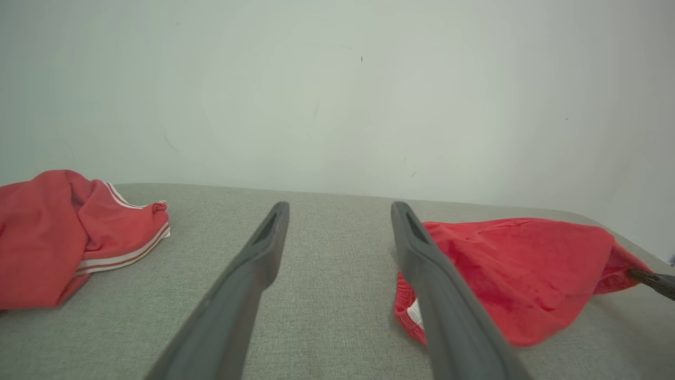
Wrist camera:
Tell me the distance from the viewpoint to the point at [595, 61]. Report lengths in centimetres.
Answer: 56.2 cm
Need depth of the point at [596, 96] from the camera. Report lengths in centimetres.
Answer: 59.5 cm
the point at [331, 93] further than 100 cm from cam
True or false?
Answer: False
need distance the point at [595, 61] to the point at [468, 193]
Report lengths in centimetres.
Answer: 41.8 cm
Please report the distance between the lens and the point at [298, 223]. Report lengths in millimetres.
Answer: 336 mm
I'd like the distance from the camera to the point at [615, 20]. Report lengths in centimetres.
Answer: 53.3 cm
